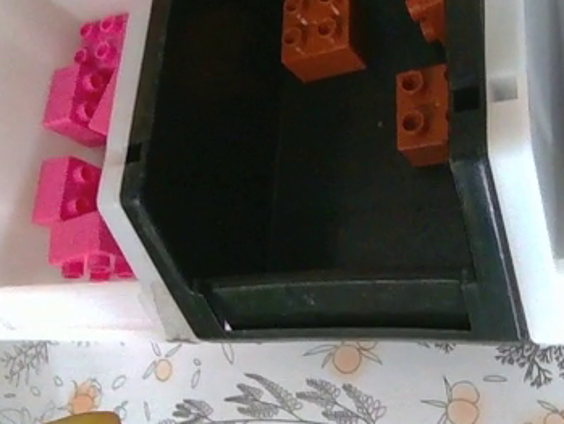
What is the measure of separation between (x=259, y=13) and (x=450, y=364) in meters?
0.164

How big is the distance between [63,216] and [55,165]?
0.090ft

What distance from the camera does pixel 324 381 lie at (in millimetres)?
243

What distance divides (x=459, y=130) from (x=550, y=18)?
79 millimetres

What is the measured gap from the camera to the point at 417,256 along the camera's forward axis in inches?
9.11

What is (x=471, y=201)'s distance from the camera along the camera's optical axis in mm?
159

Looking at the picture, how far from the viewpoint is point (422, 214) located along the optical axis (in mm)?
235

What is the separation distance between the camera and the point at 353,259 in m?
0.245

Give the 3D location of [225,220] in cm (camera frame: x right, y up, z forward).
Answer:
(-2.1, -0.3, 24.2)

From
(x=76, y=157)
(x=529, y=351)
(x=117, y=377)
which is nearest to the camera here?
(x=529, y=351)

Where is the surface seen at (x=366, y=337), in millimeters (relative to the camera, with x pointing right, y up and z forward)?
(28, -41, 205)

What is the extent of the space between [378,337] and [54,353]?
0.190 metres

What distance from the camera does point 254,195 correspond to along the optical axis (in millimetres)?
259

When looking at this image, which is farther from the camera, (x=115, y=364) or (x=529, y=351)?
(x=115, y=364)

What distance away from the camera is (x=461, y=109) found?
0.157 meters

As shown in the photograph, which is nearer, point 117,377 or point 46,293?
point 46,293

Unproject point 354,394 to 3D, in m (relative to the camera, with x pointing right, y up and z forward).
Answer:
(0.027, -0.068, 0.234)

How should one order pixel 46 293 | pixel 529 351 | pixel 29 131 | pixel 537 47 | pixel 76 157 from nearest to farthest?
pixel 537 47
pixel 529 351
pixel 46 293
pixel 29 131
pixel 76 157

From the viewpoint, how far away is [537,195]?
5.93 inches

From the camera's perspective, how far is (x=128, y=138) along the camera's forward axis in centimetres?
21.9

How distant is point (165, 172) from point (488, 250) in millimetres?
110

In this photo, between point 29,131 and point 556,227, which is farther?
point 29,131

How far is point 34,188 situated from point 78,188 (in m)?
0.026
